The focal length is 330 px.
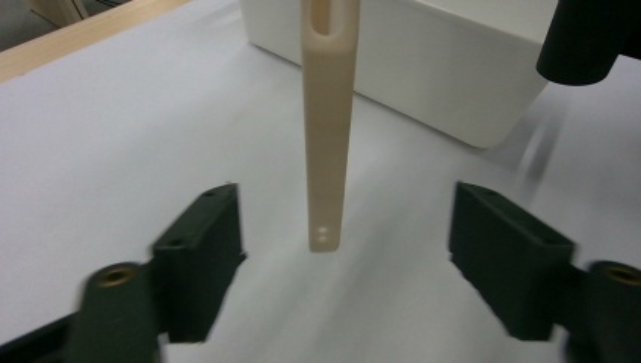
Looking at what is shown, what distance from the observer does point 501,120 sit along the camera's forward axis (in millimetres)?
228

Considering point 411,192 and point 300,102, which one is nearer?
point 411,192

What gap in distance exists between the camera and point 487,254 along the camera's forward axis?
83mm

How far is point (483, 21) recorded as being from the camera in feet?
0.633

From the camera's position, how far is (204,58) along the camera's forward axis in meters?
0.326

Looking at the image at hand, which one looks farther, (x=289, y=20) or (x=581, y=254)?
(x=289, y=20)

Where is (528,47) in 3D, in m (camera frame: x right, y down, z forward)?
(0.119, -0.077, 0.186)

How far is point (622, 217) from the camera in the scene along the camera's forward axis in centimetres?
23.0

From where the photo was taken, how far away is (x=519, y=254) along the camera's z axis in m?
0.072

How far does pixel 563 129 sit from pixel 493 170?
9.1 centimetres

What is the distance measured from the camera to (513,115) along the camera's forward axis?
0.730 ft

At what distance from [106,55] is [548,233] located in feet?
1.278

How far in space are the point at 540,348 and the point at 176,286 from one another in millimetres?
198

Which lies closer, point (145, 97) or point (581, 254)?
point (581, 254)

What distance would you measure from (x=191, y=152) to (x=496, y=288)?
230 mm

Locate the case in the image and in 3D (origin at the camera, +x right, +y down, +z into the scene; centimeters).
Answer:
(446, 76), at (8.7, -7.3, 22.6)

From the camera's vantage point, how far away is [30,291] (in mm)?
185

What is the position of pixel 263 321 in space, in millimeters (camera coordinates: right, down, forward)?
(-31, 77, 181)
